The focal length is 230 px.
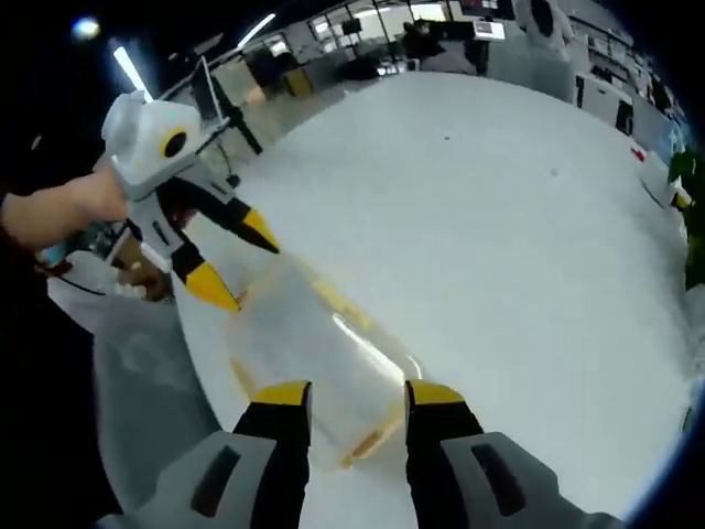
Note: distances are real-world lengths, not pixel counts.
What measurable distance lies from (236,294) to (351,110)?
61.3 cm

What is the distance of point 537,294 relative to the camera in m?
0.196

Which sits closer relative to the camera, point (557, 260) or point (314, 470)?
point (314, 470)

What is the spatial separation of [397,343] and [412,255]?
4.12 inches

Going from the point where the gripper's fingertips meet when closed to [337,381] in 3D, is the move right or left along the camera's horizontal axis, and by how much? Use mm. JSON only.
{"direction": "left", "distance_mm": 31}

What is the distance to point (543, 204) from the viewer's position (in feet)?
0.801

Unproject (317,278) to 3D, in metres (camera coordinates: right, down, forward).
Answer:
(-0.049, 0.008, 0.292)

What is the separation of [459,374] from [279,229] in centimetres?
33.1

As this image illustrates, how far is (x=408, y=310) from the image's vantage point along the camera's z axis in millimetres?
237

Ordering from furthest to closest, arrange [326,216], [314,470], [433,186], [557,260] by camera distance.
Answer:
[326,216]
[433,186]
[557,260]
[314,470]

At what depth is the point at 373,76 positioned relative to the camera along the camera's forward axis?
10.644 feet

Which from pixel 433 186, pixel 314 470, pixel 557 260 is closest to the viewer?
pixel 314 470

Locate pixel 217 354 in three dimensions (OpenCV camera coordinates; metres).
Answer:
(-0.200, 0.118, 0.278)

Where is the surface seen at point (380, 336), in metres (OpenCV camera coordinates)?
(0.024, 0.066, 0.231)

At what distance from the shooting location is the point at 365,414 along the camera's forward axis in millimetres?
194

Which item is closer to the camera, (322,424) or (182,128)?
(182,128)

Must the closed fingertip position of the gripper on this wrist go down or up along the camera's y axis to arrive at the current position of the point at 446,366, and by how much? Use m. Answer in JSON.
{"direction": "down", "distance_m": 0.034}

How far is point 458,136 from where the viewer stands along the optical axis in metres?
0.373

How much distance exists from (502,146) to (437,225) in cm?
25.1

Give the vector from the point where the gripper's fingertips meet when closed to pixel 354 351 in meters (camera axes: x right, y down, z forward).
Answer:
(-0.014, 0.026, 0.104)

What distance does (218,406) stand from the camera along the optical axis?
0.773ft

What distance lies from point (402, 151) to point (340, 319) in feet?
1.055

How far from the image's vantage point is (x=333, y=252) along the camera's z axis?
1.002 feet

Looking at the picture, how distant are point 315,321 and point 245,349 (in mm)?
109

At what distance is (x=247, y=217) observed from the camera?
0.648 ft

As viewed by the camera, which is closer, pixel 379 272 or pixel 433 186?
pixel 379 272

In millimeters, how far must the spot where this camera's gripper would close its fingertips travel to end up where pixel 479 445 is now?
83
